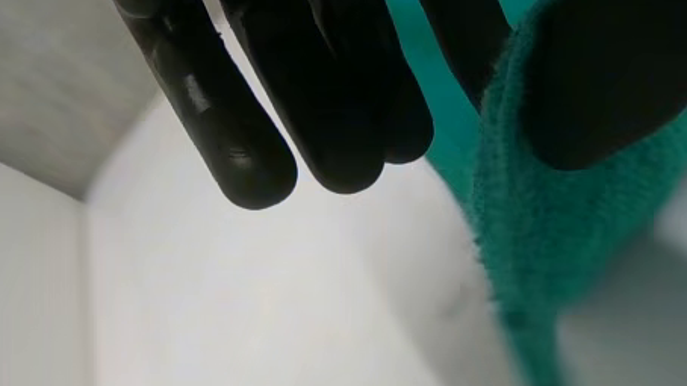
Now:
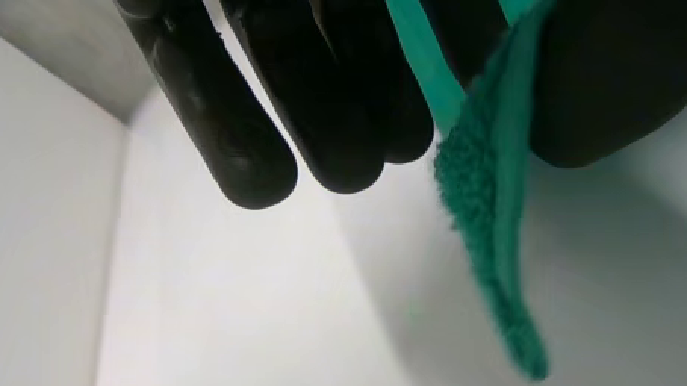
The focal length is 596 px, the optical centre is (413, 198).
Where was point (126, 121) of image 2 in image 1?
[82, 199]
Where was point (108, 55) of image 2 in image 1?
[55, 138]
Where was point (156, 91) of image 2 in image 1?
[109, 163]
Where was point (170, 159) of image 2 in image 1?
[132, 231]
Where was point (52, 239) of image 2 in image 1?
[31, 324]
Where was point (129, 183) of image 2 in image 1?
[94, 258]
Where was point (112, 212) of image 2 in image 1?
[83, 288]
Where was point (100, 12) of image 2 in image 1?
[44, 100]
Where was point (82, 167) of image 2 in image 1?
[47, 249]
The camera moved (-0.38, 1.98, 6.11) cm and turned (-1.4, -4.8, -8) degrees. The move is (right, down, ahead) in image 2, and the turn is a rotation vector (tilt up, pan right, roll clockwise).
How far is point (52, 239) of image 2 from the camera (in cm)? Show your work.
In image 1: (31, 324)
Lens distortion: small
Without the rotation = (31, 324) rotated by (1.4, 4.8, 8) degrees = (87, 255)
Disparity in x = 87 − 52 = 35 px
Pixels from centre = 87 − 413 = -326 px
Depth = (focal length × move right − pixels from centre × move ahead) / disparity = (596 × (-0.38) − (-326) × 6.11) / 35 = (-226.48 − (-1991.86)) / 35 = 1765.38 / 35 = 50.4 cm
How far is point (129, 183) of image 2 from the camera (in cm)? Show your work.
In image 1: (94, 258)
Lens distortion: small
Without the rotation = (94, 258) rotated by (1.4, 4.8, 8) degrees = (152, 202)
Disparity in x = 152 − 129 = 23 px
Pixels from centre = 152 − 413 = -261 px
Depth = (focal length × move right − pixels from centre × move ahead) / disparity = (596 × (-0.38) − (-261) × 6.11) / 23 = (-226.48 − (-1594.71)) / 23 = 1368.23 / 23 = 59.5 cm
